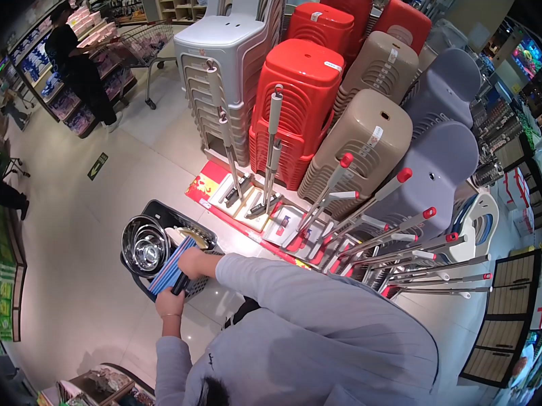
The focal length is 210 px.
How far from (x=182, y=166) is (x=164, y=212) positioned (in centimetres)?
57.0

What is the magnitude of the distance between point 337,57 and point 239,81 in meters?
0.403

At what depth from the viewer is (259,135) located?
98.1 centimetres

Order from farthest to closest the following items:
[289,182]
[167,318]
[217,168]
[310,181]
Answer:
[217,168] → [289,182] → [310,181] → [167,318]

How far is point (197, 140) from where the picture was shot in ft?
5.206

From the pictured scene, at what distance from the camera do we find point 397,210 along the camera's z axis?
0.773 m

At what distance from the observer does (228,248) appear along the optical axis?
4.608ft

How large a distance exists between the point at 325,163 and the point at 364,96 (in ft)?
1.167

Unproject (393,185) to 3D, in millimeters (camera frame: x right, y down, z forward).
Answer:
(305, -46, 457)

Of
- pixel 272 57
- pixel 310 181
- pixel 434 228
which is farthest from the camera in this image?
pixel 310 181

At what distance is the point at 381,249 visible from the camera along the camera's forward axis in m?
1.121

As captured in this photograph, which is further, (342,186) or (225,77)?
(342,186)

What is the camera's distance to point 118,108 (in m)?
1.666

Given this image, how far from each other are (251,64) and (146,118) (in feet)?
4.881

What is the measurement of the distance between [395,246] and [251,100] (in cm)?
111.2

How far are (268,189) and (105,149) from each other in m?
1.801

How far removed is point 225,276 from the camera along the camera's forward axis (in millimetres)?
389

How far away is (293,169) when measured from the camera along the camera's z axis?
1.109 meters

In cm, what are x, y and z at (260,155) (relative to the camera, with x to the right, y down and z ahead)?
(-6.1, -26.5, 116.1)

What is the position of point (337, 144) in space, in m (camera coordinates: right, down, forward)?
(0.267, -0.237, 0.801)

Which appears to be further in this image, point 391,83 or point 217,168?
point 217,168

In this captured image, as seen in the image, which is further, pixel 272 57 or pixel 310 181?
pixel 310 181

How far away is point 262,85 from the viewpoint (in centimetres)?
73.5
